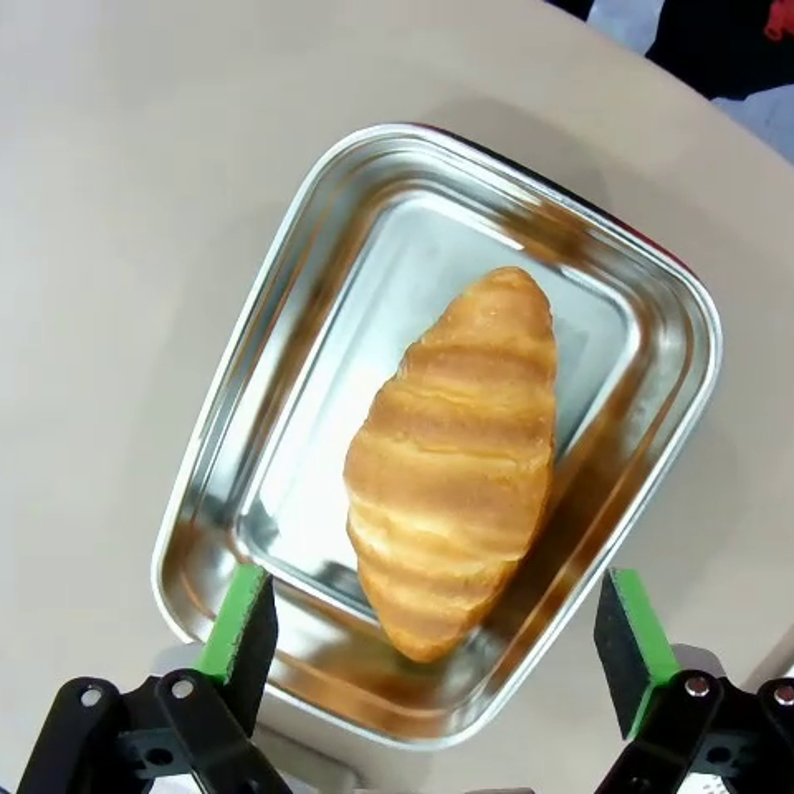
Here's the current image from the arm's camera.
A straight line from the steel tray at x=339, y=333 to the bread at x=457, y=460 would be 6.7 cm long.
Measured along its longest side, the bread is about 12.1 cm.
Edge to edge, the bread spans 6.6 cm.
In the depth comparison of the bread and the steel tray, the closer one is the bread.
